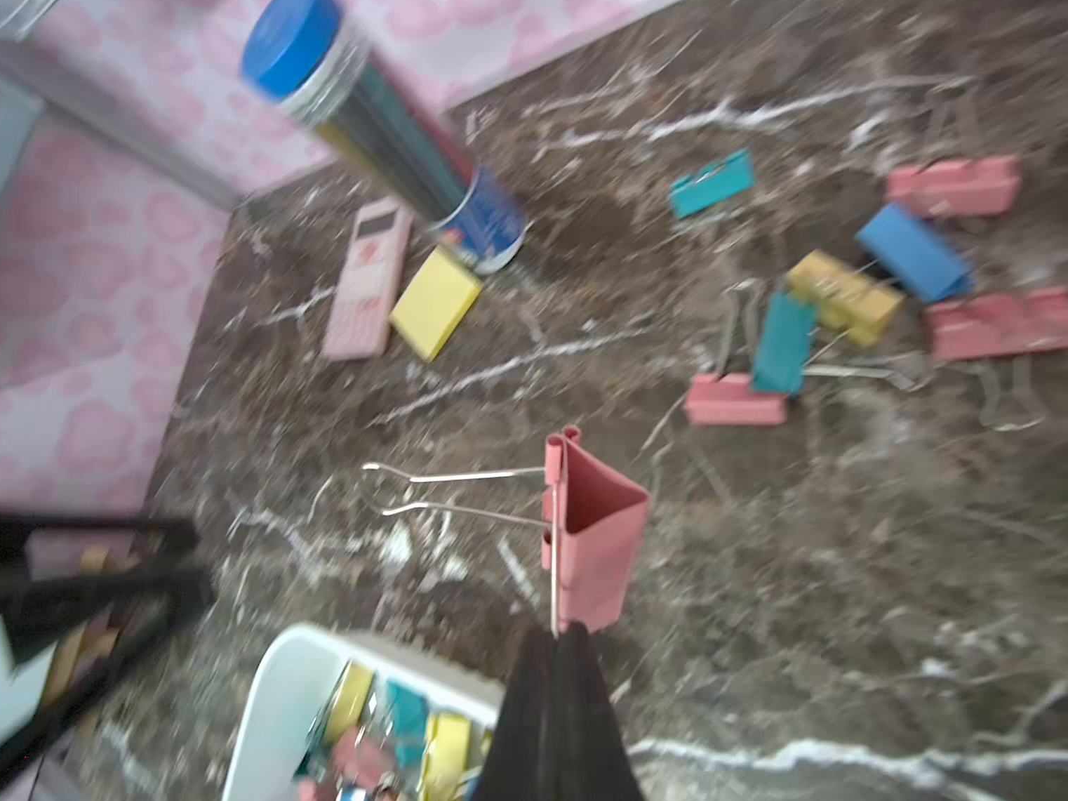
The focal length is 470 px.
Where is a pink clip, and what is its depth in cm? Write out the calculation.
Location: (989, 326)
Edge pixels: (1004, 293), (1011, 355)
Apparent size = sqrt((1011 - 1004)**2 + (355 - 293)**2) = 62 px
Actual size ~ 2.9 cm
Distance from the camera = focal length * actual size / apparent size = 470 * 2.9 / 62 = 22.0 cm
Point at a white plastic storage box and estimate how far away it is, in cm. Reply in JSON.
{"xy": [301, 668], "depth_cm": 34.2}
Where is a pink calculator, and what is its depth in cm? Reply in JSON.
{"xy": [371, 273], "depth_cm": 47.5}
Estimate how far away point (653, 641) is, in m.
0.268
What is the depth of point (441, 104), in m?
0.533
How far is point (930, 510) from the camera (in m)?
0.224
